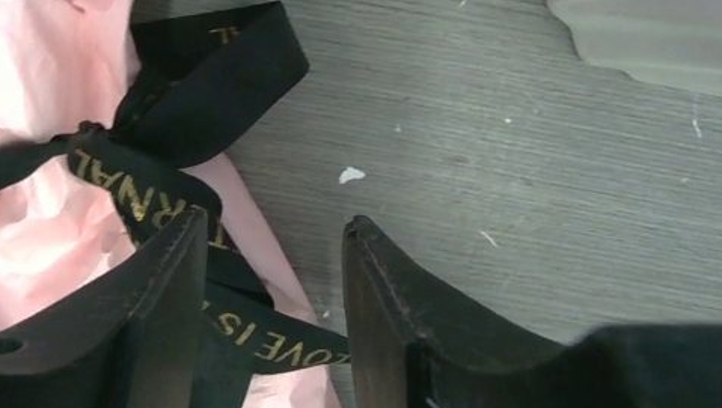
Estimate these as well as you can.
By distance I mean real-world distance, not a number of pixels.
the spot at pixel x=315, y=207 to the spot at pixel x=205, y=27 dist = 9 cm.
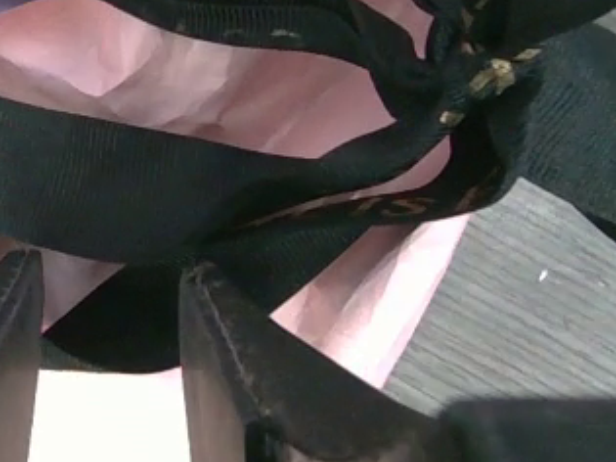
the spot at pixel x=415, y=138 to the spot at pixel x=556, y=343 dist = 13 cm.
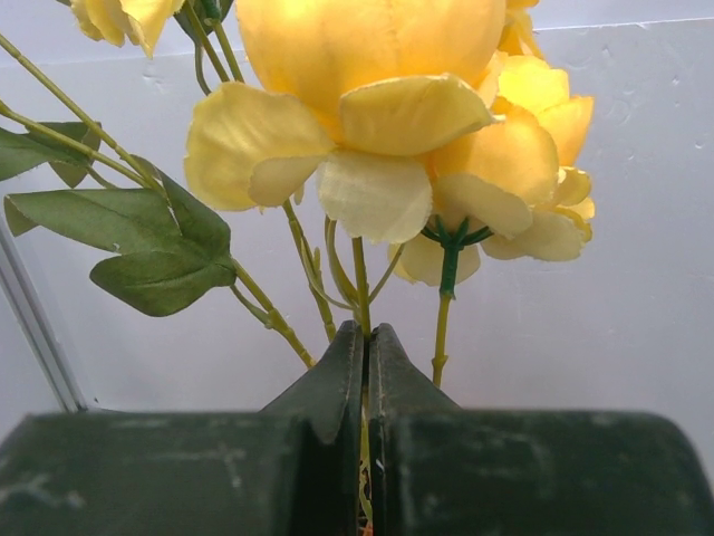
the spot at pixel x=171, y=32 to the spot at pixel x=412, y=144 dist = 59 cm.
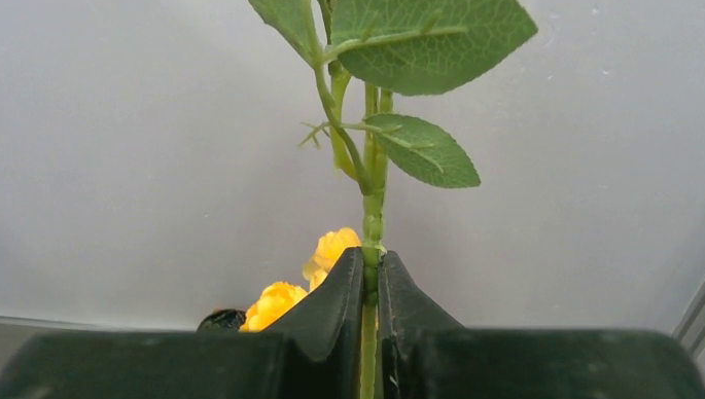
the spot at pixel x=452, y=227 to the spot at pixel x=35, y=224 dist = 60 cm.
